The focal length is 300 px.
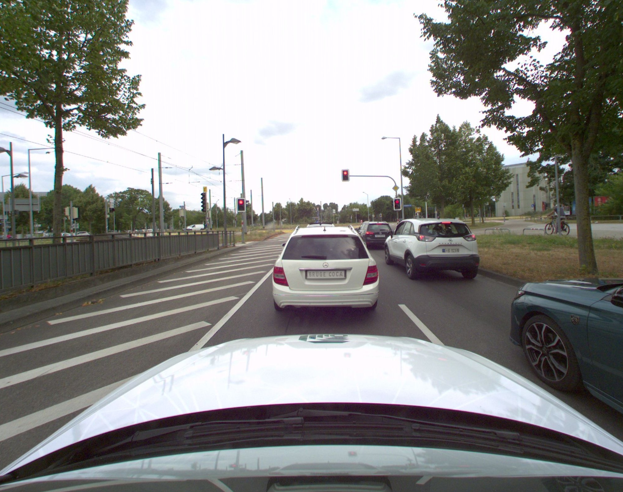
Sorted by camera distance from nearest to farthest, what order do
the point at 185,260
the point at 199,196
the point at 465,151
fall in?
the point at 185,260 → the point at 199,196 → the point at 465,151

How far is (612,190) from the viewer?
40980 millimetres

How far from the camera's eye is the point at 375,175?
23.7 metres

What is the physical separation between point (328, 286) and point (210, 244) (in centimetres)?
1134

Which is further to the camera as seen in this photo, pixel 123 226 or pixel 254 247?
pixel 123 226

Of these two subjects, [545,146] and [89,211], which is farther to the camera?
[89,211]

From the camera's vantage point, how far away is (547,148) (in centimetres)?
806

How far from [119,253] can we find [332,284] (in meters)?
6.53

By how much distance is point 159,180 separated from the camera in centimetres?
2991

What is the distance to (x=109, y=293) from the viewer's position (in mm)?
6678

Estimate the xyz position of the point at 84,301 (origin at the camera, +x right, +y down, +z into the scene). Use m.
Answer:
(-4.34, 1.03, 5.97)

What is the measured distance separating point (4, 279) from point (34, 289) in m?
0.52

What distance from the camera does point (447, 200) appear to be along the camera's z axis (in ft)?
107

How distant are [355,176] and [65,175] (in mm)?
19901

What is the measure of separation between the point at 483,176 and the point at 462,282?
3290 centimetres

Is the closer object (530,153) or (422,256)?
(422,256)

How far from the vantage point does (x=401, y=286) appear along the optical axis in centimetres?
693

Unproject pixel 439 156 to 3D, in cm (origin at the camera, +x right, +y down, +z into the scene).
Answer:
(1434, -992, 3229)

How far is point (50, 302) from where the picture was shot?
569cm

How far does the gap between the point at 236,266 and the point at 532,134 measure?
9.60 metres

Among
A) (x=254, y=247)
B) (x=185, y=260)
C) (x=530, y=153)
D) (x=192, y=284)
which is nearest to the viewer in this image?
(x=192, y=284)

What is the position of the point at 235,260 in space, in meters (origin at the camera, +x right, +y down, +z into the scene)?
(-3.02, 0.55, 12.11)

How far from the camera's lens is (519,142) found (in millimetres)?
7996
